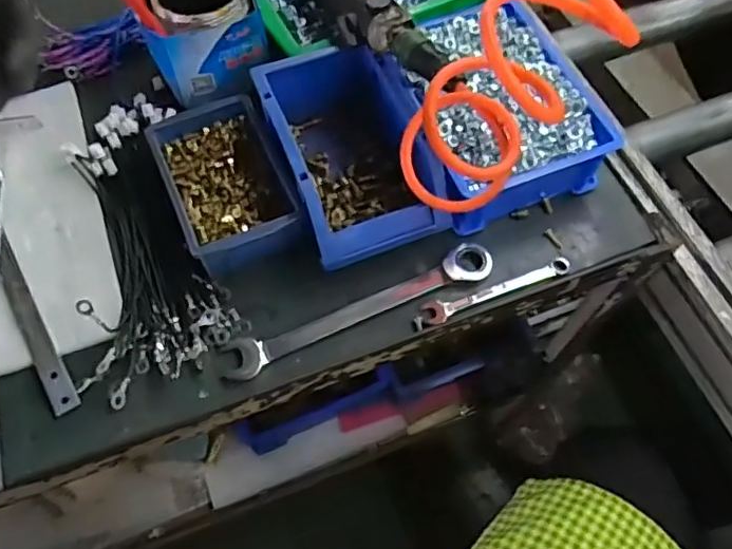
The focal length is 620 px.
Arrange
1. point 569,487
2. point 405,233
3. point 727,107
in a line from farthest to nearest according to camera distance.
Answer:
point 727,107 → point 569,487 → point 405,233

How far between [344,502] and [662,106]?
2.890 ft

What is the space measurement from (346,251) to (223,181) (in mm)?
135

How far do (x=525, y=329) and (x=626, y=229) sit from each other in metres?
0.33

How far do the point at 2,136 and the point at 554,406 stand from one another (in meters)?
0.91

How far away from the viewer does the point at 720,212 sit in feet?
2.75

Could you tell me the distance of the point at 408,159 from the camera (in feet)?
1.48

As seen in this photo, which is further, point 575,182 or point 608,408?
point 608,408

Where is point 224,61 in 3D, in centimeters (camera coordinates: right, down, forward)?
(-12.6, -18.9, 54.3)

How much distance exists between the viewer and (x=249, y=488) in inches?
32.79

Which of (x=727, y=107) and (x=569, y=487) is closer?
(x=569, y=487)

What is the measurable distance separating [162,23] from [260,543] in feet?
2.97

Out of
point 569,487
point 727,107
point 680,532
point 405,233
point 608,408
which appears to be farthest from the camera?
point 608,408

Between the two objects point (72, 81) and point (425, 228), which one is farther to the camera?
point (72, 81)

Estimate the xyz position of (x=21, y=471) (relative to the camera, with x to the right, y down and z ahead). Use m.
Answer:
(-0.239, 0.137, 0.432)

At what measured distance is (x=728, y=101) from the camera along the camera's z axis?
648mm

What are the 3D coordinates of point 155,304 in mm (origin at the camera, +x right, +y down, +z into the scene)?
(-167, 24, 491)

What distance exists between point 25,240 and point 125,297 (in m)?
0.10

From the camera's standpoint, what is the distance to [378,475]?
3.983ft

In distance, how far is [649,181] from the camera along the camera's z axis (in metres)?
0.58

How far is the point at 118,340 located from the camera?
47.4 cm

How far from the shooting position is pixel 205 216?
0.51 meters

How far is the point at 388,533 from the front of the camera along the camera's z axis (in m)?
1.19
